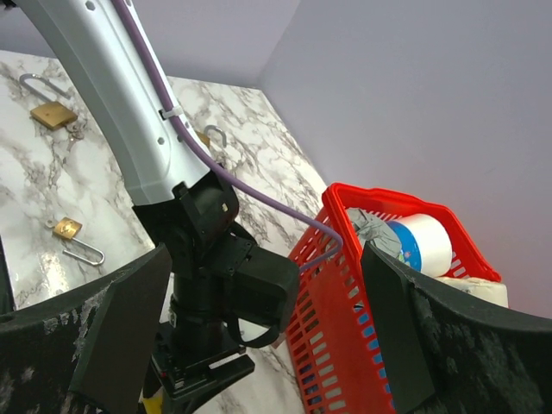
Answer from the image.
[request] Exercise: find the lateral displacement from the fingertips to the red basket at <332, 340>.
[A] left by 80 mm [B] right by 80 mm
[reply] B
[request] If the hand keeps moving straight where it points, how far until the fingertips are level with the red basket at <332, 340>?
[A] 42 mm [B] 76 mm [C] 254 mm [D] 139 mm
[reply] B
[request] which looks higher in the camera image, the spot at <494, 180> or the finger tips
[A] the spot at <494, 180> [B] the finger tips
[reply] A
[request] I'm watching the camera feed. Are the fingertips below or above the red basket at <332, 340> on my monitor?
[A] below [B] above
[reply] B
